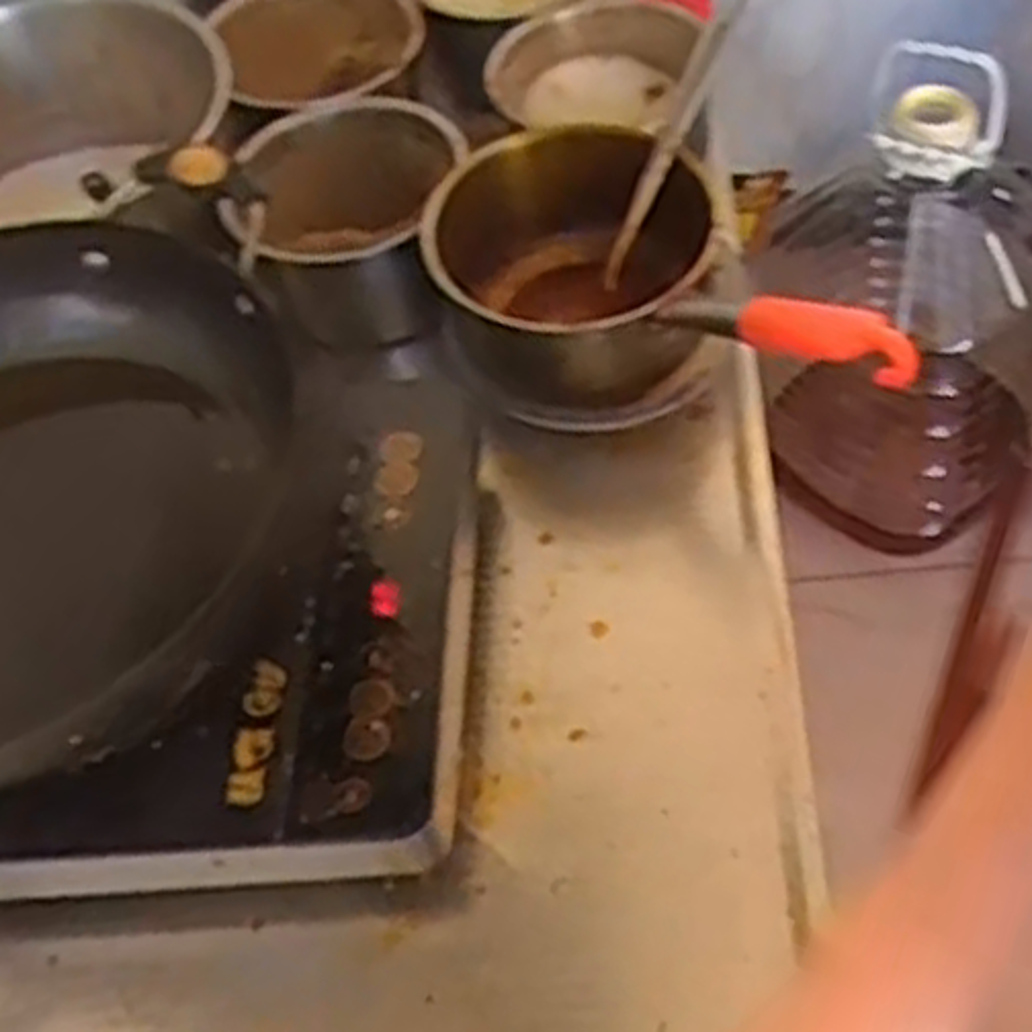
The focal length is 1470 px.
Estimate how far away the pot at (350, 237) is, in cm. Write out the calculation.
Edge pixels: (352, 98), (350, 349)
Actual size ~ 16.1 cm
Apparent size = sqrt((352 - 350)**2 + (349 - 98)**2) = 251 px
Distance = focal length * actual size / apparent size = 1470 * 16.1 / 251 = 94.3 cm
